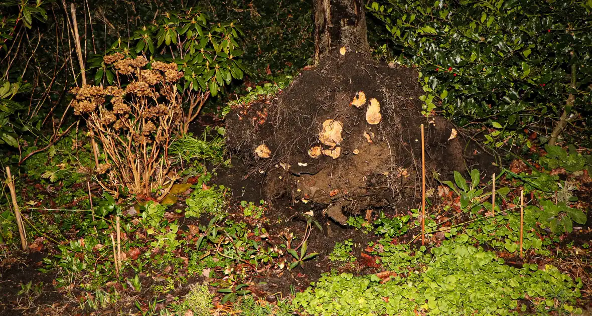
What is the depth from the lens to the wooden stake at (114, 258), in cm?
355.3
